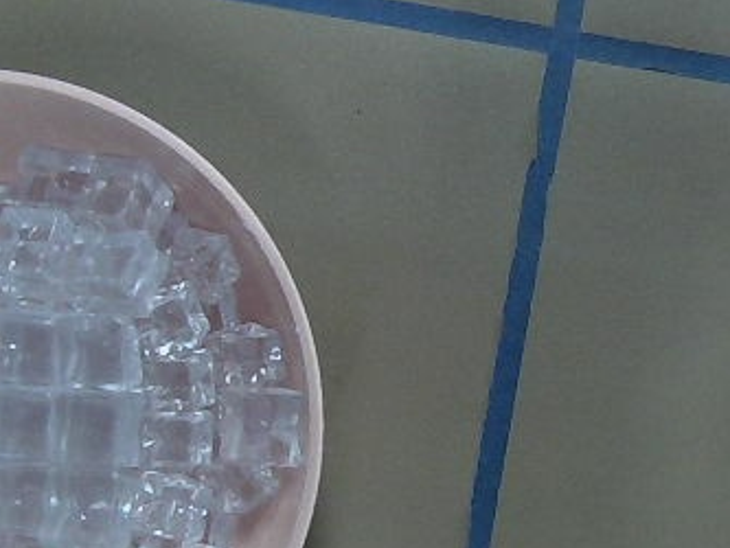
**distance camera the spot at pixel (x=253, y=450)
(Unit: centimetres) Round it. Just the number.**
33

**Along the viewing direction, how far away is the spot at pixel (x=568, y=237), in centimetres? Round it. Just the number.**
38

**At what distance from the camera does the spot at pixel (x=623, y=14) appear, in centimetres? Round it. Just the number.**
38

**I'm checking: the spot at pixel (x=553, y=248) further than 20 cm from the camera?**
yes

